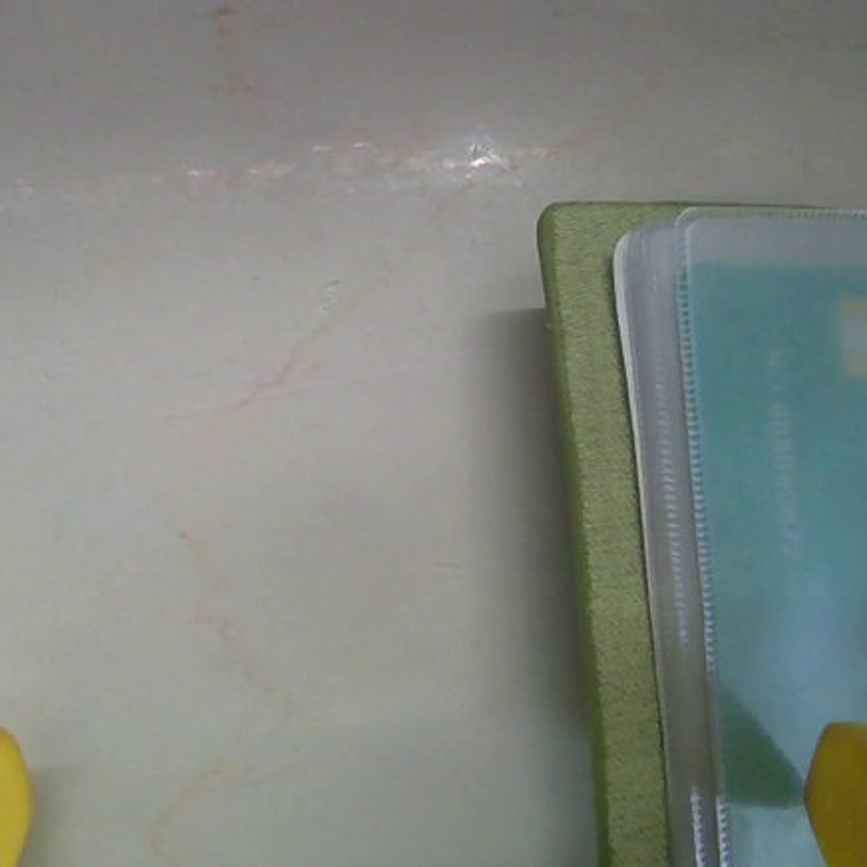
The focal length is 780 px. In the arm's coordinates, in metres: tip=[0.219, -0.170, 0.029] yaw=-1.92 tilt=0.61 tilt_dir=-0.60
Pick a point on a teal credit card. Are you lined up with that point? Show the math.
Teal credit card: pixel (860, 396)
Going straight down, the gripper lands at: (397, 742)
Error right in the picture ≈ 0.059 m
Error up in the picture ≈ 0.045 m
Picture right, in the arm's axes = (cos(yaw), sin(yaw)) = (cos(-1.92), sin(-1.92)) = (-0.342, -0.940)
Picture up, in the arm's axes = (-sin(yaw), cos(yaw)) = (0.940, -0.342)
Move = error right · picture right + error up · picture up = 0.059 · (-0.342, -0.940) + 0.045 · (0.940, -0.342) = (0.022, -0.071) m
Goal = tip + move = (0.219, -0.170) + (0.022, -0.071) = (0.241, -0.241) m
Length of the move = √(0.022² + (-0.071)²) = 0.074 m
Lined up (within 0.02 m)? 0.074 ≥ 0.02, so no
